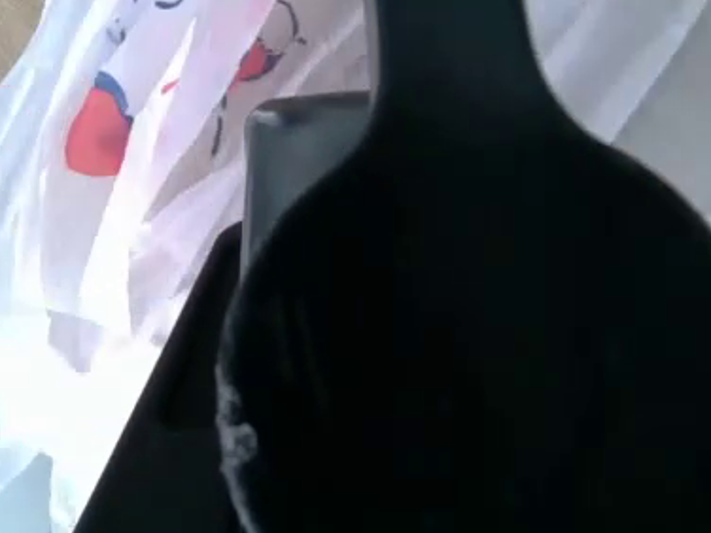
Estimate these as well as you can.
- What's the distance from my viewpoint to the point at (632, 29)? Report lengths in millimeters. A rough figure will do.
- 232mm or so.
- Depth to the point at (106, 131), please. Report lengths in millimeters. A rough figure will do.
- Looks like 167mm.
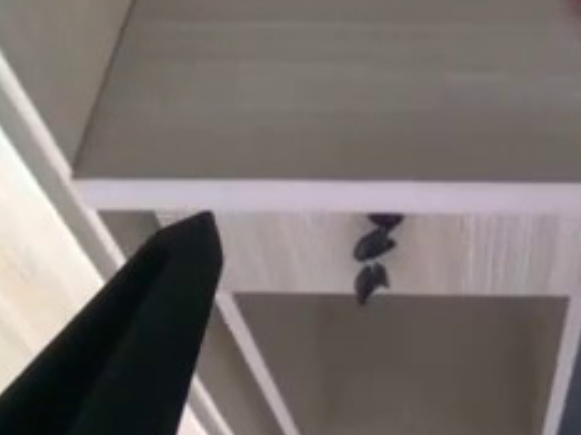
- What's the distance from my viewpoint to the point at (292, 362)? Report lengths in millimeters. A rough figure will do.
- 836mm or so.
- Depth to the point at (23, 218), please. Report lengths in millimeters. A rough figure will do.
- Looks like 501mm.
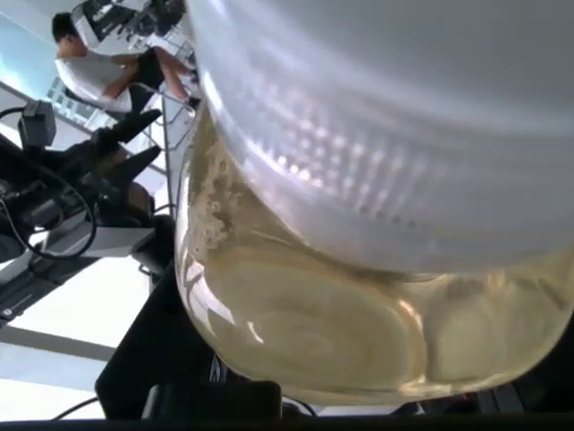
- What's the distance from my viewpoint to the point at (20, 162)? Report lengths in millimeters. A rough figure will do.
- 468mm or so.
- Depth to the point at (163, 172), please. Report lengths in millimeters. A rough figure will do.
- Looks like 3100mm.
